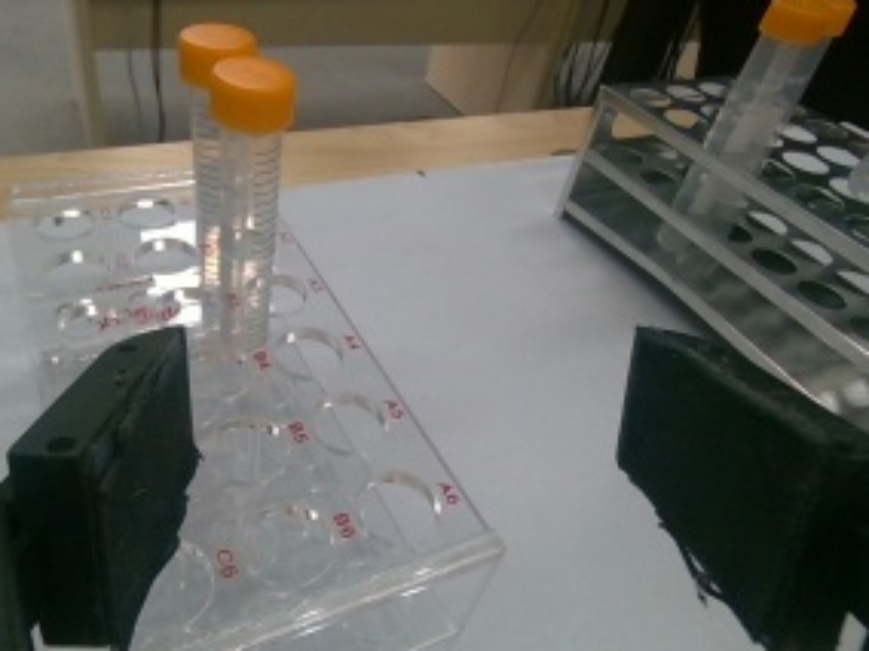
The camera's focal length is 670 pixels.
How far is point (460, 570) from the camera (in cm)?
12.8
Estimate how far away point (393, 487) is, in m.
0.140
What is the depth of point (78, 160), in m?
0.392
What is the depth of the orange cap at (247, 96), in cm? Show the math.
Real span ≈ 1.9 cm
Edge pixels: (212, 96), (292, 96)
Apparent span = 292 − 212 = 80 px
Depth = focal length × real span / apparent span = 670 × 1.9 / 80 = 15.9 cm
